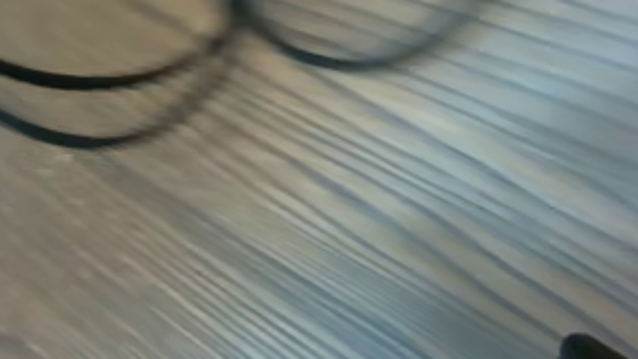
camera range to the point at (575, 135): 8.7 inches
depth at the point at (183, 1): 10.5 inches
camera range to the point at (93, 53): 11.1 inches
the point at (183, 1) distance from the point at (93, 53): 1.8 inches
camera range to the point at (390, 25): 9.4 inches
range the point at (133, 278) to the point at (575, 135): 6.6 inches
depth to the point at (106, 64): 11.0 inches
